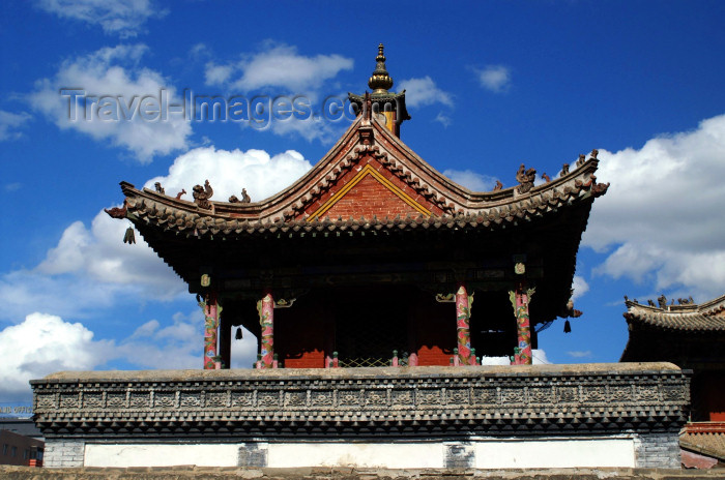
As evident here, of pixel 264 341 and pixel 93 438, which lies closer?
pixel 93 438

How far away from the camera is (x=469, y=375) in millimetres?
15742

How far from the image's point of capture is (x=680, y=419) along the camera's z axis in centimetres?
1541

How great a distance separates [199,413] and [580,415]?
286 inches

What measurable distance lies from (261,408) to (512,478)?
5.05 m

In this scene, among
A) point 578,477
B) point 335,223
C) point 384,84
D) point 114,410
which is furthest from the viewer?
point 384,84

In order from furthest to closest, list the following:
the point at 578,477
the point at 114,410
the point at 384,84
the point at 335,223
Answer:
the point at 384,84
the point at 335,223
the point at 114,410
the point at 578,477

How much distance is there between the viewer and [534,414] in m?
15.4

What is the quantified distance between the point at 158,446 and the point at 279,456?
2407 millimetres

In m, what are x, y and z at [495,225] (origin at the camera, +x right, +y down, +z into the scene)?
(3.08, -0.35, 19.05)

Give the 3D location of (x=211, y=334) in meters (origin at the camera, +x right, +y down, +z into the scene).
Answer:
(-3.70, 2.33, 20.19)

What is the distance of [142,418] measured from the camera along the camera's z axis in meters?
16.1

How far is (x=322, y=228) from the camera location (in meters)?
19.2

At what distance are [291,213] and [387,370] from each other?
7.16 metres

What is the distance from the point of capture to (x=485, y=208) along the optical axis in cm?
2125

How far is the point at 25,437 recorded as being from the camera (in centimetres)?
5822

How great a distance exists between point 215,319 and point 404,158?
6.64 m

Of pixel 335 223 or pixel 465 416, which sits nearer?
pixel 465 416

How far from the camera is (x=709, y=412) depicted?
30.1 metres

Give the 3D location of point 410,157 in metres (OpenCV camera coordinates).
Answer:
(1.31, -2.23, 22.31)

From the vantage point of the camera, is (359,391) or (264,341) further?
(264,341)

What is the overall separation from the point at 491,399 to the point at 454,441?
3.46 ft

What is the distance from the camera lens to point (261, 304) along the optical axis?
2028cm
